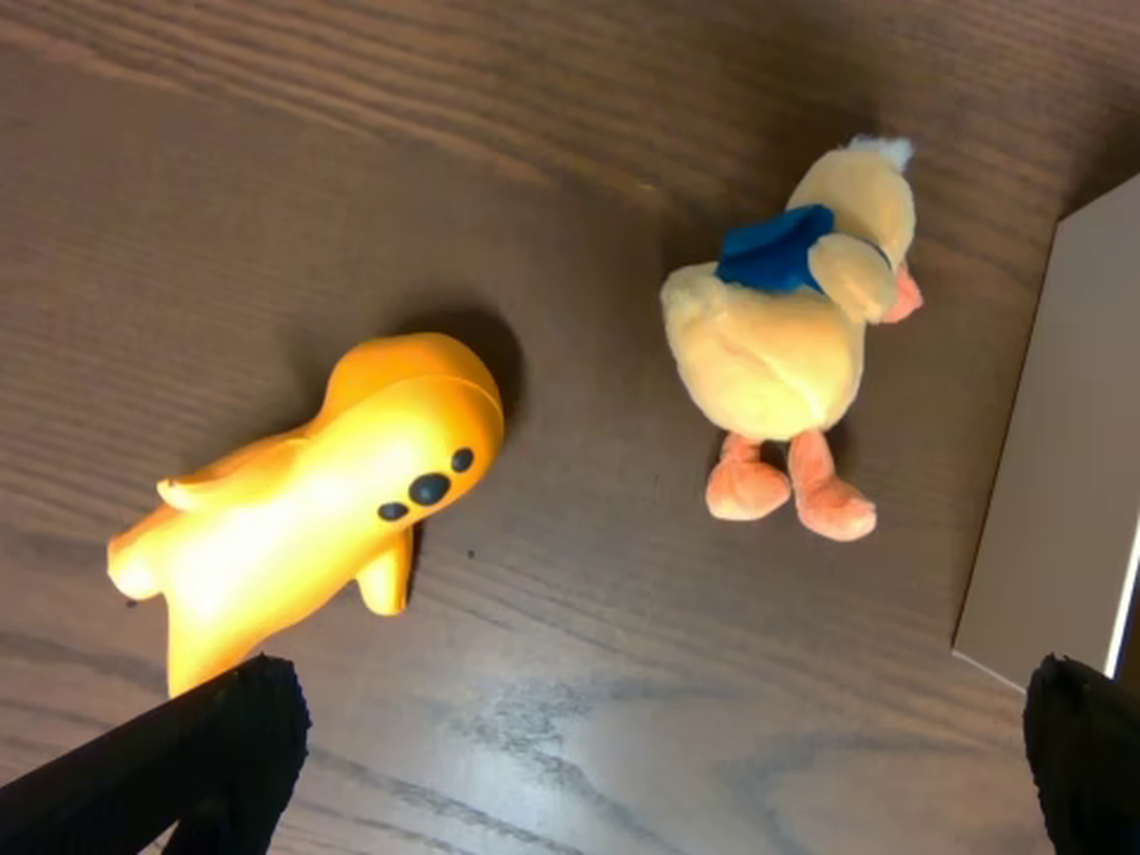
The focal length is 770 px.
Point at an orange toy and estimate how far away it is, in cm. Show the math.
Position in the image: (288, 521)
Opposite edges: (169, 624), (497, 397)
Size in pixels = √((497 − 169)² + (624 − 397)²) = 399 px
Real size ≈ 12.9 cm
Depth = focal length × real size / size in pixels = 770 × 12.9 / 399 = 24.9 cm
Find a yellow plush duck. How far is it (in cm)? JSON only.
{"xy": [770, 312], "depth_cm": 25.7}
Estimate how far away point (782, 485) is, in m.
0.299
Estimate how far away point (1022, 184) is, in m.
0.324
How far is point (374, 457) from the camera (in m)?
0.248
